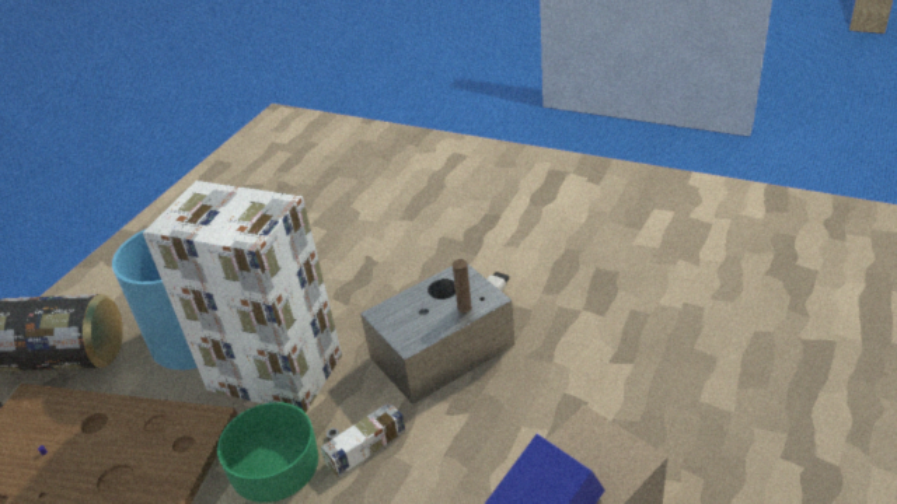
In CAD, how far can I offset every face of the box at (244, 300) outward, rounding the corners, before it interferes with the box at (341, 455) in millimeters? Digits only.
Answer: 54
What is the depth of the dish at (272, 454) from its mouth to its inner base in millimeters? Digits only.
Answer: 28
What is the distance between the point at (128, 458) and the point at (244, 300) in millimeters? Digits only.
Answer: 168
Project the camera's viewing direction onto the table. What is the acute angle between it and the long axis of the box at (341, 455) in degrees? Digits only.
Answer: 55
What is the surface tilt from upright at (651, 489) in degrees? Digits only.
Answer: 0
